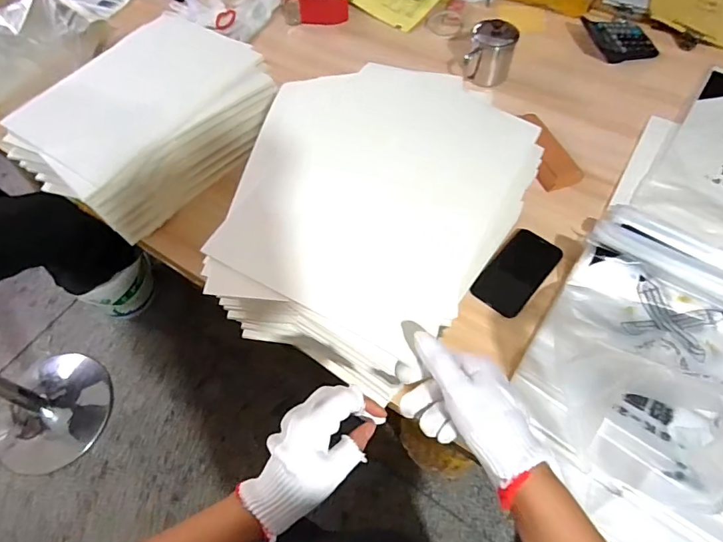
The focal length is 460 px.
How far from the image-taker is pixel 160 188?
0.77 meters

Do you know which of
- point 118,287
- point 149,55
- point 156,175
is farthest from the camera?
point 118,287

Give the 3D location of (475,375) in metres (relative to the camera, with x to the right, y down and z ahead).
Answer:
(0.095, 0.088, 0.391)

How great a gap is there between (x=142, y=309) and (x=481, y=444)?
61.18 inches

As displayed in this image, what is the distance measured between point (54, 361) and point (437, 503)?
139.1cm

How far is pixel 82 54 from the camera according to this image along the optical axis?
983mm

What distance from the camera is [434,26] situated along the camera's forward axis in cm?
107.1

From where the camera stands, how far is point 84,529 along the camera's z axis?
131.4 centimetres

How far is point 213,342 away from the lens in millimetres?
1604

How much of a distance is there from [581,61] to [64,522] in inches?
71.15

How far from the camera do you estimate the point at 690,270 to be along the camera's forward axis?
2.338 ft

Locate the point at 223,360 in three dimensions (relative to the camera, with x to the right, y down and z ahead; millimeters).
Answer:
(-494, 319, 1630)

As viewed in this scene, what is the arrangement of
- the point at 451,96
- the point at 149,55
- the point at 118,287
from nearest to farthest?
the point at 451,96, the point at 149,55, the point at 118,287

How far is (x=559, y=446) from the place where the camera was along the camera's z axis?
575mm

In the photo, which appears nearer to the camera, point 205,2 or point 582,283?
point 582,283

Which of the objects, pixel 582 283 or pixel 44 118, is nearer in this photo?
pixel 582 283

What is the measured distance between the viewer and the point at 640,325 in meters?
0.65

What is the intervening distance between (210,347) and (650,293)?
1341 millimetres

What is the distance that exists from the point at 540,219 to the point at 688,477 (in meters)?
0.41

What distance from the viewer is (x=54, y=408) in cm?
138.8

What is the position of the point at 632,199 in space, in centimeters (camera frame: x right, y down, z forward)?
(45.6, -12.1, 78.8)

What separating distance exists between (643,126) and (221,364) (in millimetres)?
1409

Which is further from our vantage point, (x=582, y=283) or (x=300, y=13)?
(x=300, y=13)
